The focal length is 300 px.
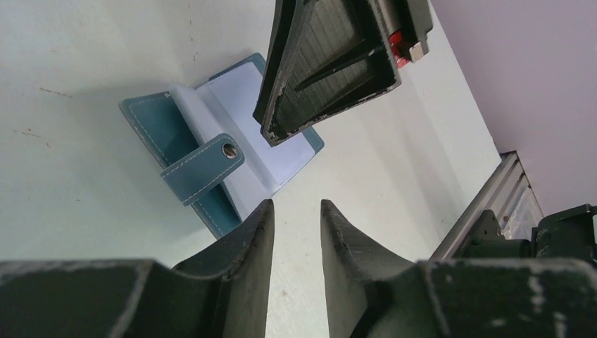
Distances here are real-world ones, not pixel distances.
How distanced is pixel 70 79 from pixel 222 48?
114 mm

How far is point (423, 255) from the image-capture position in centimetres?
34.8

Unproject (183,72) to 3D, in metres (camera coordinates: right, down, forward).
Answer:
(-0.089, -0.075, 0.229)

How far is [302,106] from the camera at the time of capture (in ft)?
0.557

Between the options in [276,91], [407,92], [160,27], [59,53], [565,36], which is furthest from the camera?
[565,36]

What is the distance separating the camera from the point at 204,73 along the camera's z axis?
0.786 ft

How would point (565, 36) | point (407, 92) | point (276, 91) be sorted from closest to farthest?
1. point (276, 91)
2. point (407, 92)
3. point (565, 36)

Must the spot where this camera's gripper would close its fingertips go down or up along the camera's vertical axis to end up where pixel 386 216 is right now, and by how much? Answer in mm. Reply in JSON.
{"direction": "down", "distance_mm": 32}

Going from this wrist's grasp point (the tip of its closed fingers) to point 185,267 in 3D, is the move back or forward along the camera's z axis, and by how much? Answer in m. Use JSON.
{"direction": "back", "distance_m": 0.077}

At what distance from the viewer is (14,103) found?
0.546 ft

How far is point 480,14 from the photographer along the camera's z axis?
1.792ft

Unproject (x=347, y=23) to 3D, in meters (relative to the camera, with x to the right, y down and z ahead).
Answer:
(0.024, -0.074, 0.152)

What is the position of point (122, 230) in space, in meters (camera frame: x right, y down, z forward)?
(-0.108, 0.037, 0.182)

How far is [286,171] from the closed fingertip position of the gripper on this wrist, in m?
0.098

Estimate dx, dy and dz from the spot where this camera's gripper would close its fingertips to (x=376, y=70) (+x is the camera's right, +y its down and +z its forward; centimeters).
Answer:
(4.4, -7.3, 1.7)

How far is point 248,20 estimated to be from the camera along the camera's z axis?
278 mm

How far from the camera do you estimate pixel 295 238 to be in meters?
0.253

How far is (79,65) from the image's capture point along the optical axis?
0.189 metres

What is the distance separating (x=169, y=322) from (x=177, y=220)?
0.176 m

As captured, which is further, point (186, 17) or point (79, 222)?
point (186, 17)

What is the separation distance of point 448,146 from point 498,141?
0.828 feet

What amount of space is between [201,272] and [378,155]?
0.984 ft

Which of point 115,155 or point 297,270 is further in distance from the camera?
point 297,270

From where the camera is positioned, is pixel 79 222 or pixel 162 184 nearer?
pixel 79 222

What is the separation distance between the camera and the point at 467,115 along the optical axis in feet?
1.667

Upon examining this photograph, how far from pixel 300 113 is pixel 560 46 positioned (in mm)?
562
